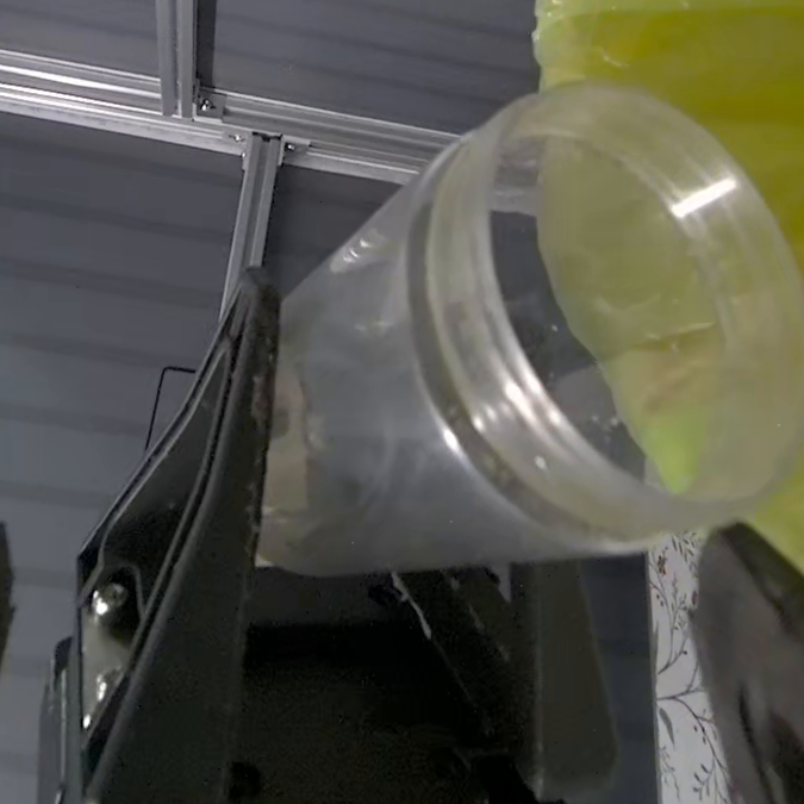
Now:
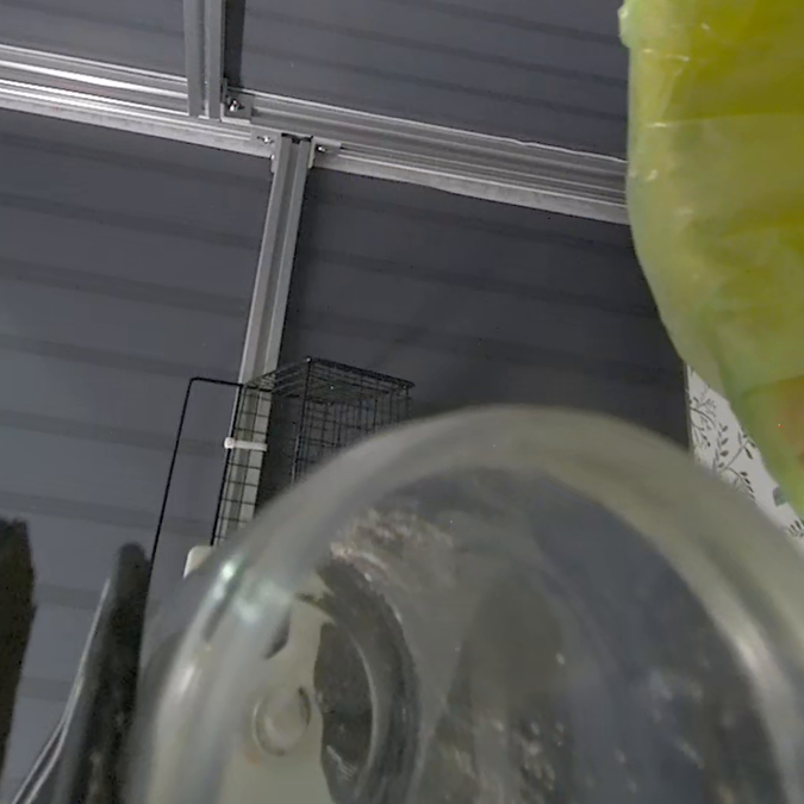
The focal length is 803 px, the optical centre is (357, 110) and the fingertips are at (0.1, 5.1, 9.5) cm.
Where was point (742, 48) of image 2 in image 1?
[631, 69]
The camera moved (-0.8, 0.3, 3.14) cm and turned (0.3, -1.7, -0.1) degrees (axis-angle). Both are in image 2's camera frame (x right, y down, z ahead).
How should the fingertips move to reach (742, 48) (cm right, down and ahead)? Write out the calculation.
Same point in image 1: (631, 69)
Lens distortion: small
With the camera's turn undone = (631, 69) rotated by (-0.3, 1.7, 0.1) degrees = (658, 73)
Shift in x = 658 - 742 = -84 px
Pixels from centre = 658 - 357 = 301 px
Depth = (focal length * move right - pixels from centre * move ahead) / shift = (803 * (-0.8) - 301 * 3.14) / (-84) = (-642.4 - 945.14) / (-84) = -1587.54 / (-84) = 18.9 cm
Right of the camera = (x - centre x) * depth / focal length = (742 - 357) * 18.9 / 803 = 9.1 cm
Down from the camera = (y - centre y) * depth / focal length = (48 - 110) * 18.9 / 803 = -1.5 cm
Offset = (right, down, depth) - fingertips = (9.1, -1.5, 18.9) - (0.1, 5.1, 9.5) = (9.0, -6.6, 9.4) cm
Would closing now pinch that exact spot? no
